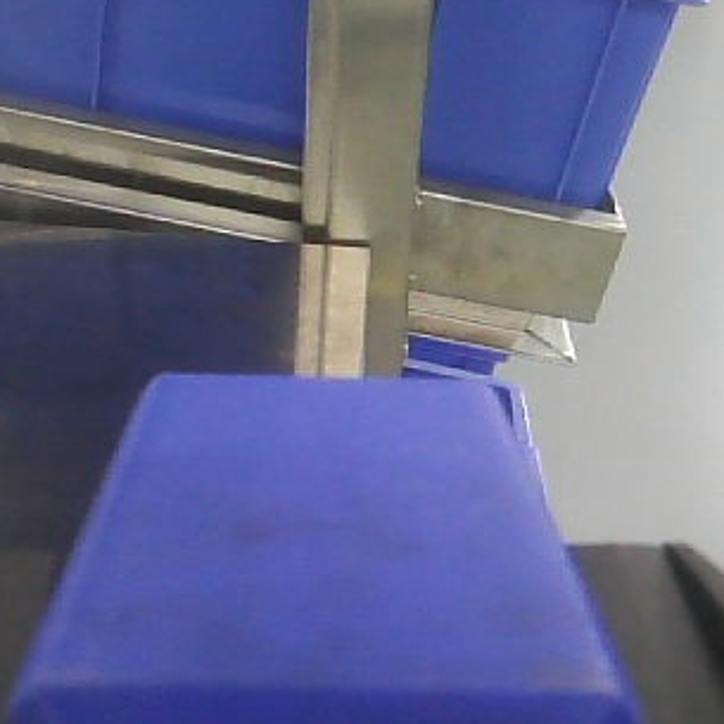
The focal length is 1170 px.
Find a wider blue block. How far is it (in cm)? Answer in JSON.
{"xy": [321, 684], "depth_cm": 7.3}
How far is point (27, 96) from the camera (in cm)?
70.8
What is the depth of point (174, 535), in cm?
9.1
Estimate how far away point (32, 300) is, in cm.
59.5
